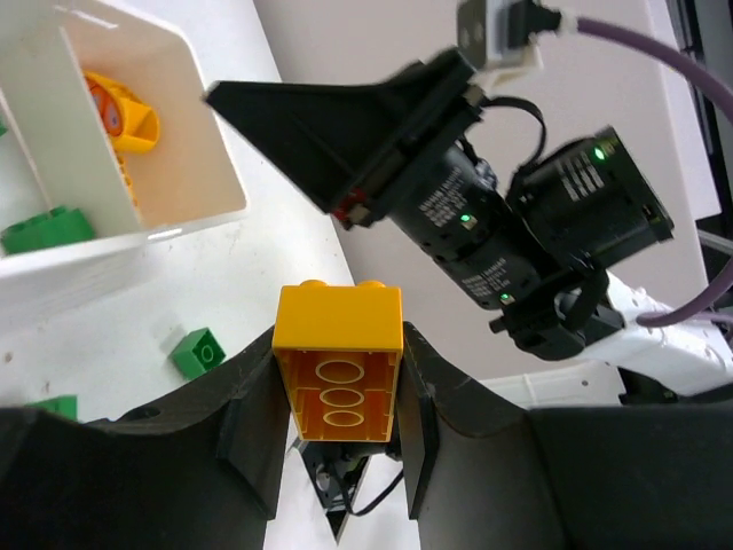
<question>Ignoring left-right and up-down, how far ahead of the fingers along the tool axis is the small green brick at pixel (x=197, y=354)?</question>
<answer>9.7 centimetres</answer>
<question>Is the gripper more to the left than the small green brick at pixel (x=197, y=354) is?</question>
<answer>no</answer>
